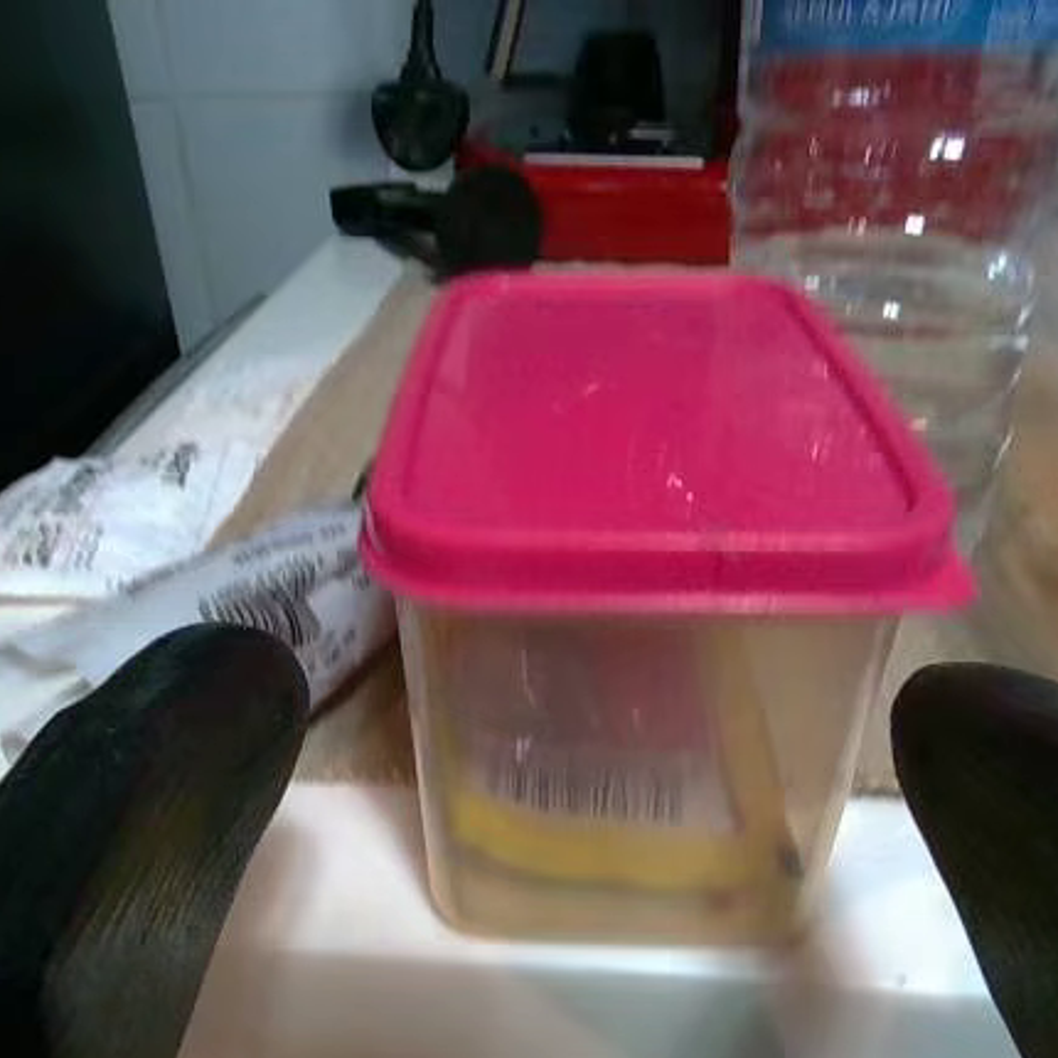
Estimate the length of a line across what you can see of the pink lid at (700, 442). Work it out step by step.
Actual size ≈ 6.5 cm
Edges: (382, 442), (918, 442)
Size in the image = 918 - 382 = 536 px
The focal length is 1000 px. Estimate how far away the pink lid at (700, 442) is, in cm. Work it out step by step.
Distance = focal length · actual size / size in the image = 1000 · 6.5 / 536 = 12.1 cm
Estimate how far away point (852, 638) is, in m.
0.11
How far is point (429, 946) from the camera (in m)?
0.15
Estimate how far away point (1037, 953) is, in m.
0.08
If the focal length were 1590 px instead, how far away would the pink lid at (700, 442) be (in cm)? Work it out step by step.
Distance = focal length · actual size / size in the image = 1590 · 6.5 / 536 = 19.3 cm
